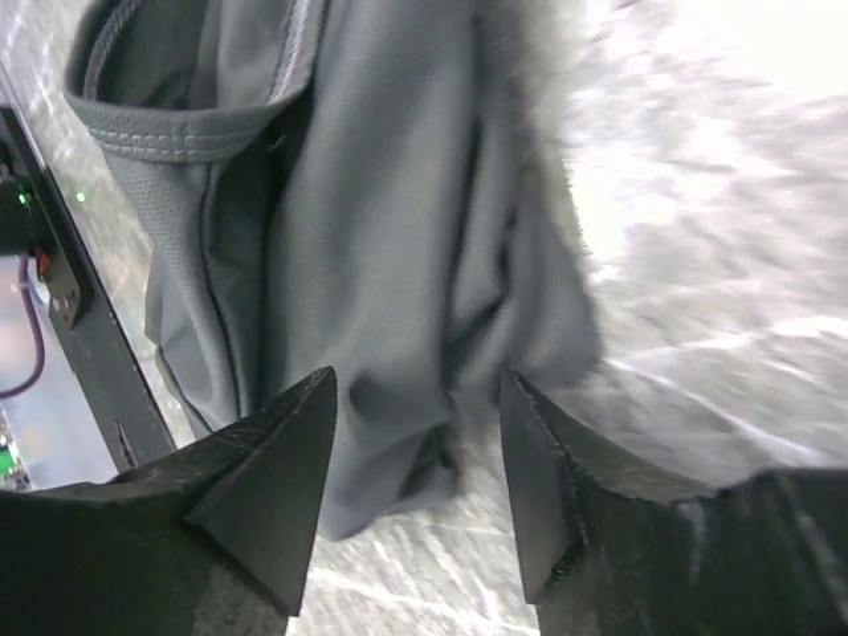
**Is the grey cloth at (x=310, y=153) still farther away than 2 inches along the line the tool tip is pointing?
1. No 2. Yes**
1

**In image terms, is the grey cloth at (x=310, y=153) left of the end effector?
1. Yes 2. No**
1

